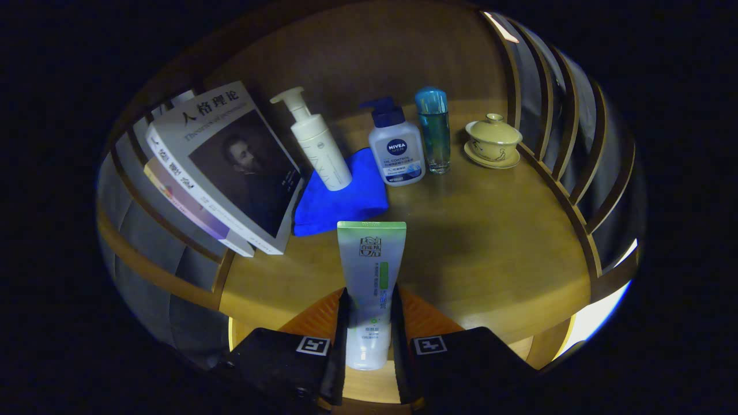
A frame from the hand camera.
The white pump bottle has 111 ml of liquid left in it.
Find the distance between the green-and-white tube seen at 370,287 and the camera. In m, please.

0.123 m

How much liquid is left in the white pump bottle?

The white pump bottle has 111 ml of liquid left.

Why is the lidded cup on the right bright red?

The lidded cup isn't red; it's a pale yellowish colour.

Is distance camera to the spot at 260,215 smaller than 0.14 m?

No

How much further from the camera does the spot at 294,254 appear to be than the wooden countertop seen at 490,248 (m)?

0.071 m

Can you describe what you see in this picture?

A gripper holds a tube in front of a wooden surface with books, a blue cloth, several bottles and a lidded cup on a saucer.

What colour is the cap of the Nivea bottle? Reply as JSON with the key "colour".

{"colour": "dark blue"}

